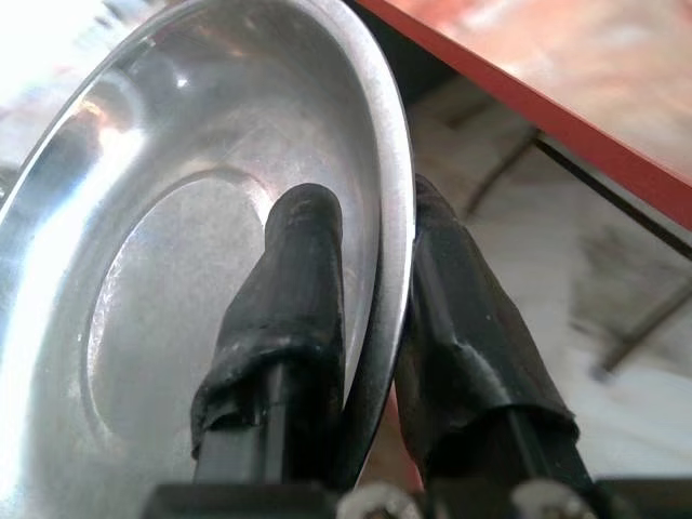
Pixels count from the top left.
How far does the camera sit from point x=584, y=224?
=> 93.7 cm
Taking depth into account, what's the distance between point x=134, y=229 and point x=584, y=224?
=> 97.3 cm
I want to know how far point x=134, y=229 is from the camera.
=> 17.2 cm
Which is further into the scene, point x=620, y=269 or the steel plate located at x=163, y=270?
=> point x=620, y=269
How far is point x=186, y=338 from where the picture was taken?
=> 13.4 cm
What depth does the camera see point x=23, y=491 at?
=> 14.3 cm
Is point x=427, y=478 nearer the camera than point x=331, y=173, or is it the reverse?
=> point x=427, y=478
